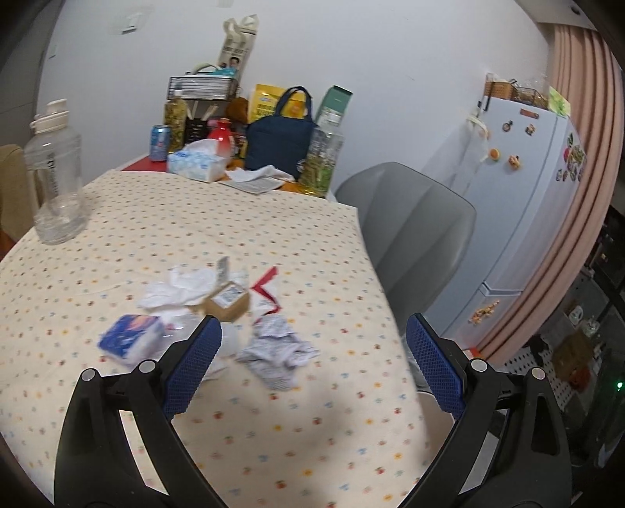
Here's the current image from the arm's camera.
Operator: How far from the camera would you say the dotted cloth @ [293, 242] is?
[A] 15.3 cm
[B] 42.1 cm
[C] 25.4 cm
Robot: B
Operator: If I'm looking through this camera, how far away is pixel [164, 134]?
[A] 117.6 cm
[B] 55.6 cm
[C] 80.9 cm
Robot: B
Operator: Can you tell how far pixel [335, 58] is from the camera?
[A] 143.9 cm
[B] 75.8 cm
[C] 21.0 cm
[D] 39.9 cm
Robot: B
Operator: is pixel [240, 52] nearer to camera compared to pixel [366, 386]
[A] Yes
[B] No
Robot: B
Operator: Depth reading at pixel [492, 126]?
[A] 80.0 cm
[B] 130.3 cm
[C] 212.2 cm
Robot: A
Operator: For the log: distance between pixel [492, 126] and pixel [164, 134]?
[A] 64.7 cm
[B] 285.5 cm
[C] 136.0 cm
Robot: C
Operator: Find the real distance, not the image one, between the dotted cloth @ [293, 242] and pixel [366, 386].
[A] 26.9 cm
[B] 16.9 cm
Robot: A
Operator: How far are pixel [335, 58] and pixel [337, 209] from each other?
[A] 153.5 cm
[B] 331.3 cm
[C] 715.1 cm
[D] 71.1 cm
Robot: D
